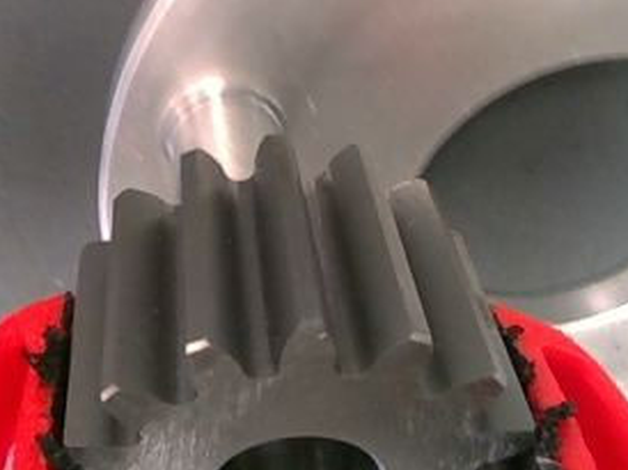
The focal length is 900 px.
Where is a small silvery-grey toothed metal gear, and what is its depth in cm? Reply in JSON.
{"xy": [296, 400], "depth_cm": 7.2}
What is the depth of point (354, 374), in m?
0.07
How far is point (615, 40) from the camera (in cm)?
11.5
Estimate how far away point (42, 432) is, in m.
0.07
